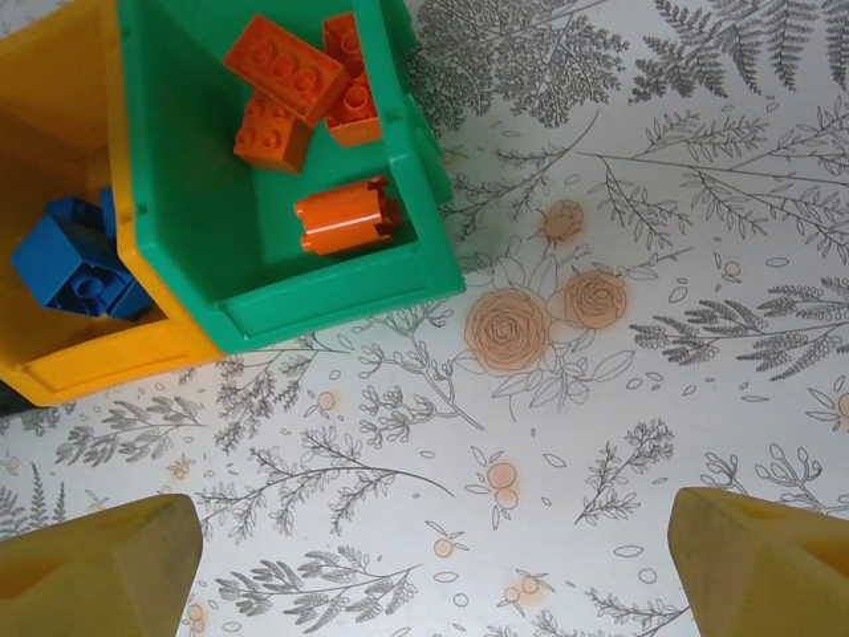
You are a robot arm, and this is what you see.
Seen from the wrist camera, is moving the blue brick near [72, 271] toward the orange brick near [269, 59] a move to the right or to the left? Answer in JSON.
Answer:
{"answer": "right"}
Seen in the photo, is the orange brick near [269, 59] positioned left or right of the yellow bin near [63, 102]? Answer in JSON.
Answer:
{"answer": "right"}
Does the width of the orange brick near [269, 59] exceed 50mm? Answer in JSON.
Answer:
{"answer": false}
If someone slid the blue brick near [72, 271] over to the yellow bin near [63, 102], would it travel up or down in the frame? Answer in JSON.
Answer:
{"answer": "up"}
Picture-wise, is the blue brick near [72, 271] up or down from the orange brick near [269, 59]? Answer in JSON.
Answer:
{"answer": "down"}
